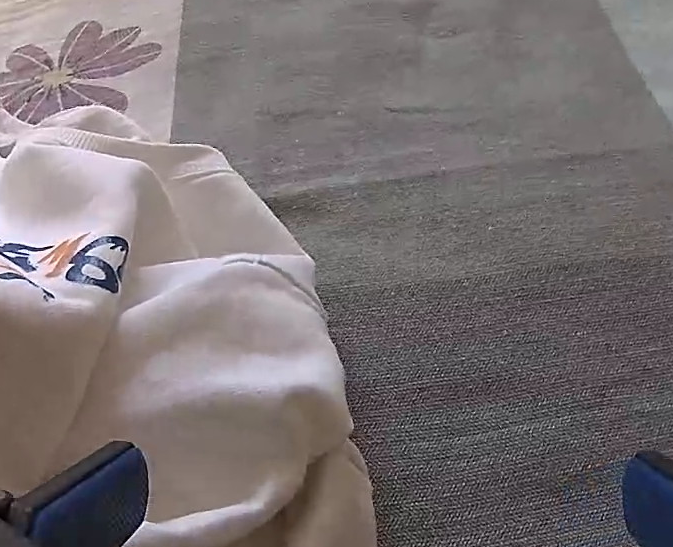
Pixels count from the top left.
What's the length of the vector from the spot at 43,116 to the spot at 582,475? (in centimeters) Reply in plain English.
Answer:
The distance of the spot at 43,116 from the spot at 582,475 is about 30 centimeters.
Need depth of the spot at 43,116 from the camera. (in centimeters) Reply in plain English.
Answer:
The spot at 43,116 appears at a camera distance of 36 centimeters.
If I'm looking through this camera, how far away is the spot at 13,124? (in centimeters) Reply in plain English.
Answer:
The range from the camera to the spot at 13,124 is 35 centimeters.
